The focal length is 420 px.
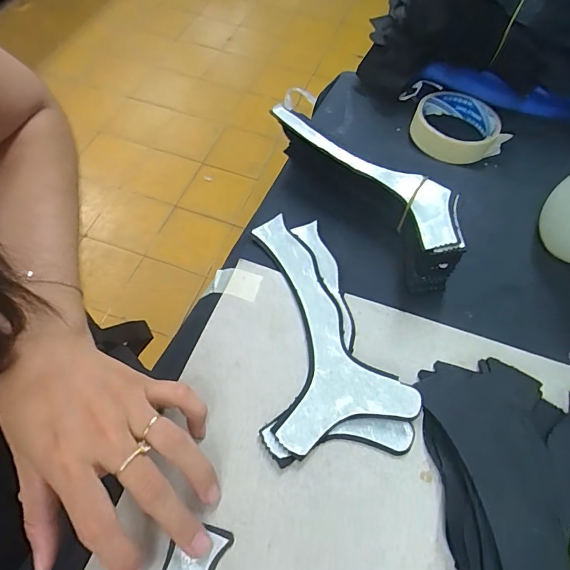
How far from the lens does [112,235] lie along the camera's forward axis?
1.261 m

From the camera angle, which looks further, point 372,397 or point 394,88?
point 394,88

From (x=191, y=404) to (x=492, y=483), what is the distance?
18.4 cm

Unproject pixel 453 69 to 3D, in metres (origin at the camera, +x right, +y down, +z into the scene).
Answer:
(0.178, -0.227, 0.438)

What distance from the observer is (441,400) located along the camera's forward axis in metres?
0.271

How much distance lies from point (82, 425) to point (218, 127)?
138.7 cm

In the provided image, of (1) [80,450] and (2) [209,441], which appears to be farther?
(2) [209,441]

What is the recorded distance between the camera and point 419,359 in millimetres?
299

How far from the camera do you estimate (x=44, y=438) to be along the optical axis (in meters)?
0.219

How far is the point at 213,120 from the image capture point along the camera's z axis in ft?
4.791

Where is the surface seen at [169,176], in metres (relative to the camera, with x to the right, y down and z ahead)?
(-0.372, -0.350, 1.347)

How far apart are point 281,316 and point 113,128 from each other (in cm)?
145.9

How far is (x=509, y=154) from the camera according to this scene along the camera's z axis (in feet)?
1.427

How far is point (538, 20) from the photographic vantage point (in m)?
0.394

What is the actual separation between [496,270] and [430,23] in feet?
0.846

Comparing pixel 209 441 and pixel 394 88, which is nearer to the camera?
pixel 209 441

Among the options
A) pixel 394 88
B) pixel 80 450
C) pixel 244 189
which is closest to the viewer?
pixel 80 450

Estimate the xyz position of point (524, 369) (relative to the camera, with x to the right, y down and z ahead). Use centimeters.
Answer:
(16.9, 6.0, 29.4)

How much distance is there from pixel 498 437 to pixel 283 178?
0.266 meters

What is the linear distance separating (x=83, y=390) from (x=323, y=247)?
0.201 metres

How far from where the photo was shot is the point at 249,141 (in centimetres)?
143.6

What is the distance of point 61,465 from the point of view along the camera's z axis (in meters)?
0.215

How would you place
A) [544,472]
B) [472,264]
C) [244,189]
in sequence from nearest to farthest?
1. [544,472]
2. [472,264]
3. [244,189]
